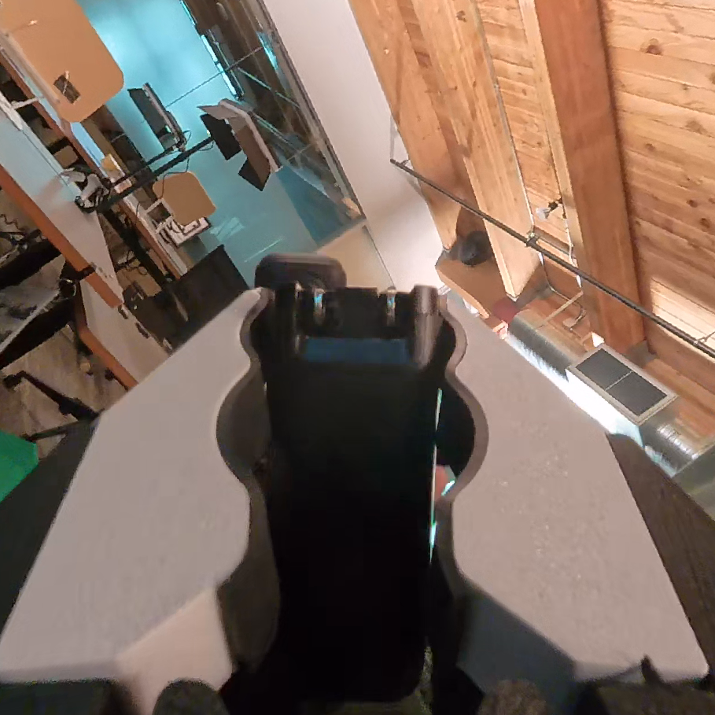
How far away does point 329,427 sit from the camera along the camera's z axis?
11.9 cm

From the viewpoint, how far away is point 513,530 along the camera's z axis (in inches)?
3.06

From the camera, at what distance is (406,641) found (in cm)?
12.7

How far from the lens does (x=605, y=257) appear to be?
4.405 m

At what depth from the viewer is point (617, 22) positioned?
3365mm

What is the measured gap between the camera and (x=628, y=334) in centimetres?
498.7

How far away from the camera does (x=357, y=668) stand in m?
0.127

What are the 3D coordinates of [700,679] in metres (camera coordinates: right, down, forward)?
(0.034, 0.032, 0.062)

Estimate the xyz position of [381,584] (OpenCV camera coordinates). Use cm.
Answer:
(0.5, 4.5, 12.4)

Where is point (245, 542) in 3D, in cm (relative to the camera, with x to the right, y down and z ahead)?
(-1.3, 2.2, 7.6)

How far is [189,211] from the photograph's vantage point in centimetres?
349.4

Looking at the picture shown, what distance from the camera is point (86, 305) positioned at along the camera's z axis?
173.4cm
